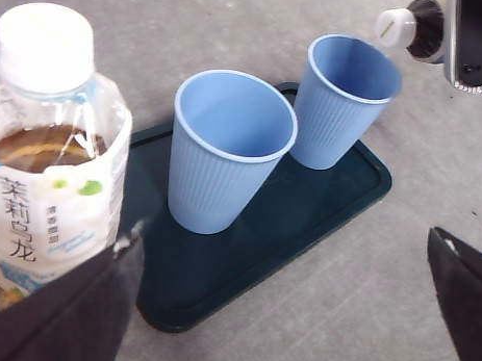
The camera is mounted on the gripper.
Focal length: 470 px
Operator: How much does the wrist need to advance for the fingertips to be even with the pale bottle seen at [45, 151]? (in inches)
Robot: 2.3
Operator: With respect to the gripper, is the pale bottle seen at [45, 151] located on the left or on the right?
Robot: left
